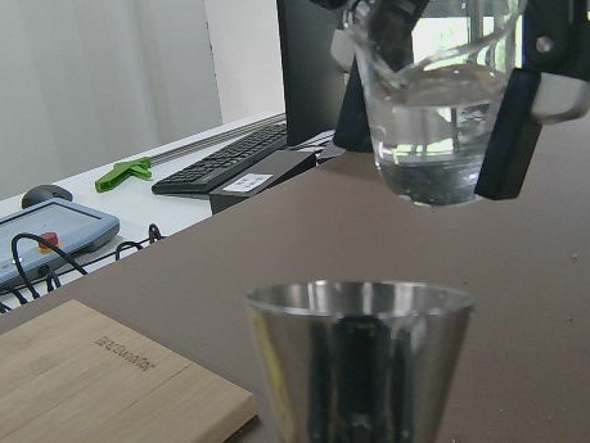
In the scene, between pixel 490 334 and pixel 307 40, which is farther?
pixel 307 40

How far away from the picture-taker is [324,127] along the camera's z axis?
3.150 ft

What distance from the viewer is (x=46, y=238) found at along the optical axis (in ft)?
2.954

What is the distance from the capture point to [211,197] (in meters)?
0.946

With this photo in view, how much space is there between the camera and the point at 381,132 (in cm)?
18.2

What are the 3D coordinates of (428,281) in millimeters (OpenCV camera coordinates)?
(122, 55, 547)

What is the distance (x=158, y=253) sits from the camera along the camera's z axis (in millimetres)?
667

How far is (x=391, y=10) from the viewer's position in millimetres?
168

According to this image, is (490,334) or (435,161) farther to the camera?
(490,334)

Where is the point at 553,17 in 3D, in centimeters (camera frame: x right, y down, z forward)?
(6.9, -5.5, 15.7)

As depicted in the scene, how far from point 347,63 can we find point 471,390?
28.7 centimetres

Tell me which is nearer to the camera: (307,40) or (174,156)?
(307,40)

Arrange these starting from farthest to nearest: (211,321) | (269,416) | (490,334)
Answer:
1. (211,321)
2. (490,334)
3. (269,416)

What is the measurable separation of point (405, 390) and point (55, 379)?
1.289ft

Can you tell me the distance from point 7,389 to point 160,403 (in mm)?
122

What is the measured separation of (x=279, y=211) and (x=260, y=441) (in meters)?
0.391

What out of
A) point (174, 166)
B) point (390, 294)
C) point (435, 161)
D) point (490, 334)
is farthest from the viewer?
point (174, 166)

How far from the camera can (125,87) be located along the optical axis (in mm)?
2541

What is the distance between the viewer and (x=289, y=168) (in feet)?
3.330

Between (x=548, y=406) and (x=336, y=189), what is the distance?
457 mm

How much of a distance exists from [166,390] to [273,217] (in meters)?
0.342

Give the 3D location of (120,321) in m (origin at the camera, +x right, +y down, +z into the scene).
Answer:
(-0.156, 0.090, 0.542)

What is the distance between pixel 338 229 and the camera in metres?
0.678
